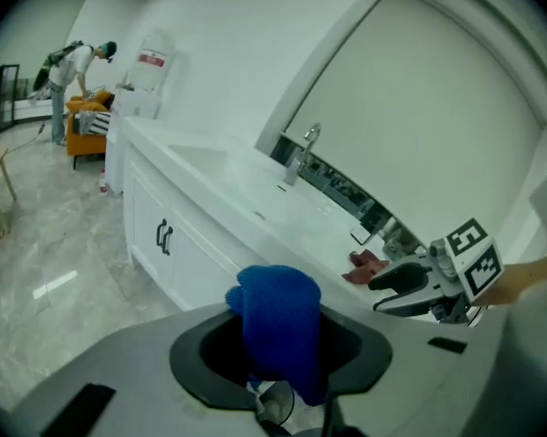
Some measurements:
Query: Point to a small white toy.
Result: small white toy not visible
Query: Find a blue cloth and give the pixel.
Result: (277, 317)
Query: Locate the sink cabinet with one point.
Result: (141, 208)
